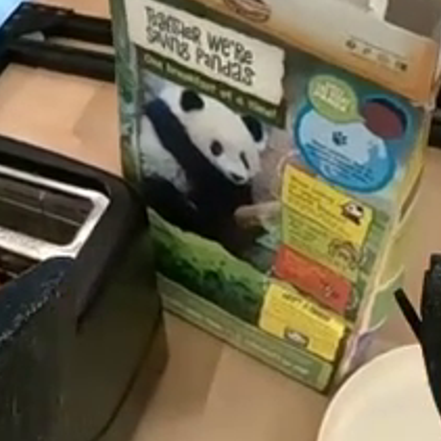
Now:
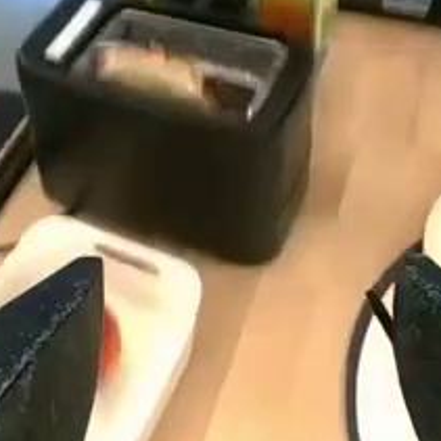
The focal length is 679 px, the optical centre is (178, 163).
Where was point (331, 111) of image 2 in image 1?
hidden
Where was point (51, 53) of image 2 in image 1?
out of view
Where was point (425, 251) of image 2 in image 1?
out of view
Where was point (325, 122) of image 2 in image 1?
hidden
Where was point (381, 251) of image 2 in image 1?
out of view
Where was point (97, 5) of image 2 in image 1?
out of view
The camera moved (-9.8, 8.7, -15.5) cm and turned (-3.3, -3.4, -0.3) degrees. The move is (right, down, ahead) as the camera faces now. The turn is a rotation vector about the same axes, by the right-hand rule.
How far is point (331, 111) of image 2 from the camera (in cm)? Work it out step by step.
Same point in image 1: hidden, so can't triangulate
Depth by eye ≈ 67.4 cm
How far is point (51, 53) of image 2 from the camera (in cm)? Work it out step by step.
Same point in image 1: out of view, so can't triangulate
Depth by eye ≈ 51.0 cm
